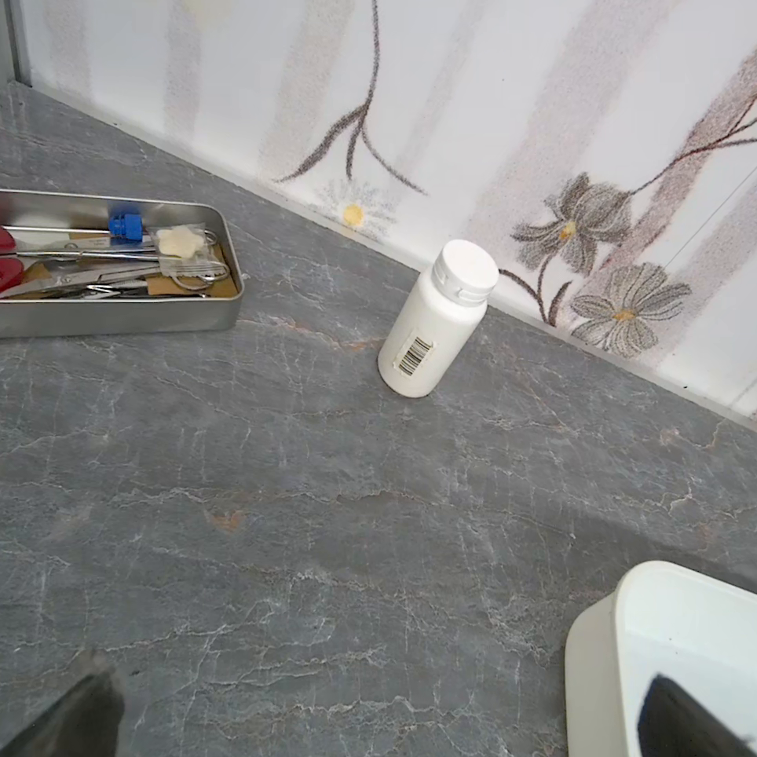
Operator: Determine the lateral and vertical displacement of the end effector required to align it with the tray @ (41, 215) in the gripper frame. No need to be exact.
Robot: 22 cm left, 3 cm up.
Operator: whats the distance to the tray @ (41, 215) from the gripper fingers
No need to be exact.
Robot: 37 cm.
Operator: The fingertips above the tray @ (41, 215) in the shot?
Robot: No.
